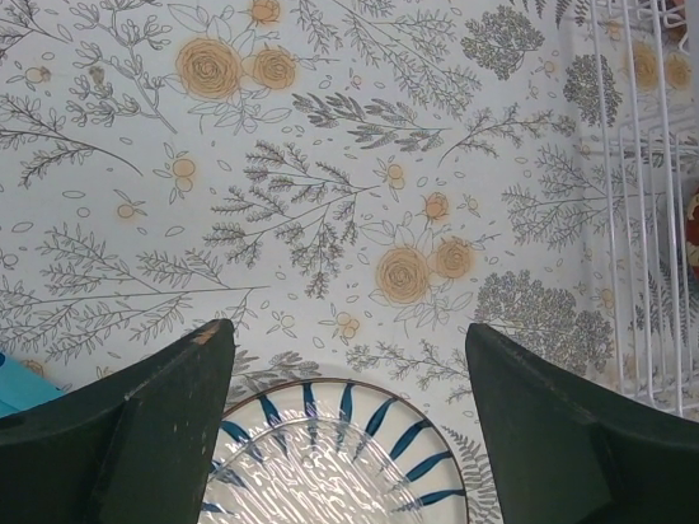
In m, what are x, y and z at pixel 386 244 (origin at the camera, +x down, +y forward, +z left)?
(-0.012, 0.341, -0.026)

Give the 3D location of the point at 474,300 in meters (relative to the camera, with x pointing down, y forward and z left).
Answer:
(0.028, 0.359, -0.091)

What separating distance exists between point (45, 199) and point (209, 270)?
98mm

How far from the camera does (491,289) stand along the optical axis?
364mm

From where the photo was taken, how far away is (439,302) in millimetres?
350

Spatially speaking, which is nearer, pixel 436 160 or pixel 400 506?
pixel 400 506

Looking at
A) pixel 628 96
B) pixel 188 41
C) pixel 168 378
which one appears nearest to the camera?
pixel 168 378

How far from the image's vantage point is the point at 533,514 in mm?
95

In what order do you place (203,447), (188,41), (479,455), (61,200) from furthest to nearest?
(479,455) > (188,41) > (61,200) > (203,447)

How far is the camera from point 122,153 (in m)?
0.295

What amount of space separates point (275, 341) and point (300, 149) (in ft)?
0.410

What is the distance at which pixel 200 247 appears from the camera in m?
0.304

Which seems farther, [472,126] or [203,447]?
[472,126]

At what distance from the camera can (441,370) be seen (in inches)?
13.66

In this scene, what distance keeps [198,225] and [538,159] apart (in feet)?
0.844

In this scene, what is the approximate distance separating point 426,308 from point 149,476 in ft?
0.893

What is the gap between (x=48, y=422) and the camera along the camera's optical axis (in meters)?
0.073

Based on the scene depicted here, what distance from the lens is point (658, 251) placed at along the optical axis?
41.6 centimetres

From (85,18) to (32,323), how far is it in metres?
0.179

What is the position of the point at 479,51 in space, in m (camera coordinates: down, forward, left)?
(-0.158, 0.376, -0.098)

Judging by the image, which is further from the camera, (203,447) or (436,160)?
(436,160)

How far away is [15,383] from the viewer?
25.4 cm

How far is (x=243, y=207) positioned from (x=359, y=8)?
0.163m
